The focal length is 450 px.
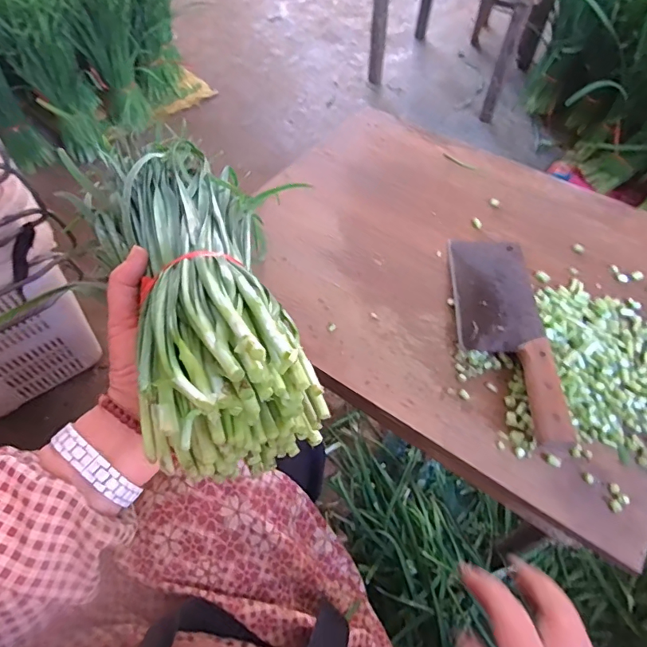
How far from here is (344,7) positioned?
5.620 ft

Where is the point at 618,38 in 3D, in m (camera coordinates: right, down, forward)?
(0.716, -0.691, 1.104)

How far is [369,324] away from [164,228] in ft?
0.914

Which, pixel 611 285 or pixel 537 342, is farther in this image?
pixel 611 285

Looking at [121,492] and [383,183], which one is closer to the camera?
[121,492]

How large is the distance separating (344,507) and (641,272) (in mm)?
559

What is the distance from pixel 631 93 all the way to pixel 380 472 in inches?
42.51

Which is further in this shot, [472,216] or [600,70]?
[600,70]

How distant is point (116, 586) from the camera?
36.0cm

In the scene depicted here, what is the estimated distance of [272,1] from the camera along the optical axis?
1.715 meters

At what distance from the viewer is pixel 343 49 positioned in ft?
5.138

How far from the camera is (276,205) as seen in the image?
24.43 inches

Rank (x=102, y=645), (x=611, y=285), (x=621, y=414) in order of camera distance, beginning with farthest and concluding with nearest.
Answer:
1. (x=611, y=285)
2. (x=621, y=414)
3. (x=102, y=645)

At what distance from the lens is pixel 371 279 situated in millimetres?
570

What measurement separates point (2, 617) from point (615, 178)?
1377 mm

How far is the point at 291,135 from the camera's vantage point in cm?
132.9

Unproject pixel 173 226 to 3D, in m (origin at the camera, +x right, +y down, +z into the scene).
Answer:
(-0.106, -0.068, 0.321)

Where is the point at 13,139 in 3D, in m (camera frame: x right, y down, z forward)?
(-0.766, -0.454, 1.123)

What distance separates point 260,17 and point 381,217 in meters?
1.439

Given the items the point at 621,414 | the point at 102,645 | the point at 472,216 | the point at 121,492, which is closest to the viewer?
the point at 121,492

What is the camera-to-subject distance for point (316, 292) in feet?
1.828

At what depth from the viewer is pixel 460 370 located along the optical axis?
0.494 meters

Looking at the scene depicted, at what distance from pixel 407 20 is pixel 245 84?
2.252 ft
